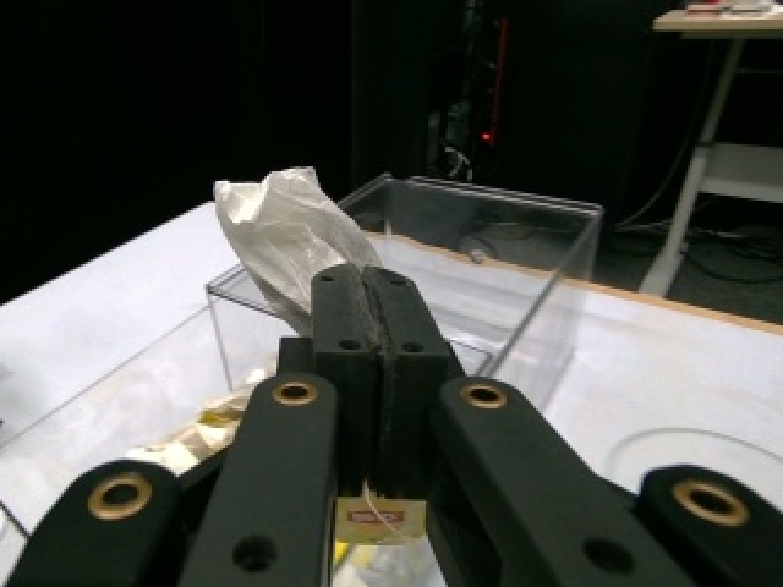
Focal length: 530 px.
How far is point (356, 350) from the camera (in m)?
0.080
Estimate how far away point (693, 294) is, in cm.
155.8
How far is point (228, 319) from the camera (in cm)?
28.8
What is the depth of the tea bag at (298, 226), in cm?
13.4
